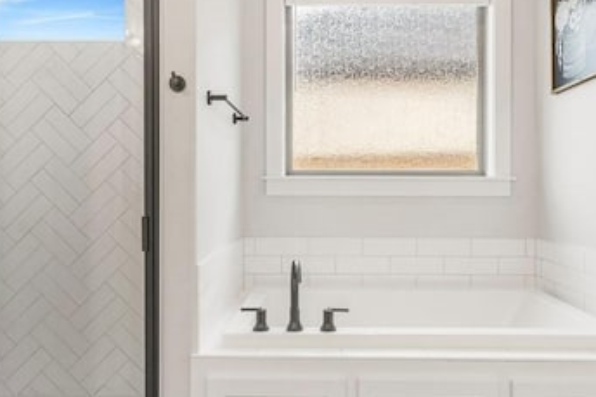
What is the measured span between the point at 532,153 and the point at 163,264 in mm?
2020

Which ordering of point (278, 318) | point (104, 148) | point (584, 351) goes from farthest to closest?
point (278, 318)
point (104, 148)
point (584, 351)

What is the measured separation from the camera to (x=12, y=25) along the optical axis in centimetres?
253

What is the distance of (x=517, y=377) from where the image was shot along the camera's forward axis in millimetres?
2155

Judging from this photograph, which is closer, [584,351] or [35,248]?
[584,351]

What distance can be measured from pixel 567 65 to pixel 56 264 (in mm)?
2336

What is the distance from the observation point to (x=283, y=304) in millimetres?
3197

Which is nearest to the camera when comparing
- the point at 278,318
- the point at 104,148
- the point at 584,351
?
the point at 584,351

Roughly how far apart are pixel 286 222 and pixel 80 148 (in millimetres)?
1123

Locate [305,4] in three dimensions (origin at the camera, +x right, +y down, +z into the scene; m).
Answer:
(0.04, -0.99, 3.32)

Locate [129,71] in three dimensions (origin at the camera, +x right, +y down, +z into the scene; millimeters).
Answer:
(-657, -494, 2572)

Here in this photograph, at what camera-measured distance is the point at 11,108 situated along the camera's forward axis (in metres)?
2.54

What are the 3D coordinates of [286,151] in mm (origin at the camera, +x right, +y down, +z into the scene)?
(-57, -246, 3430)

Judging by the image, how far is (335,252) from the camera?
3327mm

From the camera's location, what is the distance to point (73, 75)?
8.82 ft

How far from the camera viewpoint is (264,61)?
3.32 metres

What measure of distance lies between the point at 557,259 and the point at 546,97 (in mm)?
783

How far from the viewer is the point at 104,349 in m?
2.79

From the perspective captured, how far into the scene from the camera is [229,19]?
2.92 meters

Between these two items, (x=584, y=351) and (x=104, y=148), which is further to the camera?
(x=104, y=148)

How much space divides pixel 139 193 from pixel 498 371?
1519mm

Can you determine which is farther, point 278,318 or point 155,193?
point 278,318

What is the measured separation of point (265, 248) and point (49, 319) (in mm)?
1086
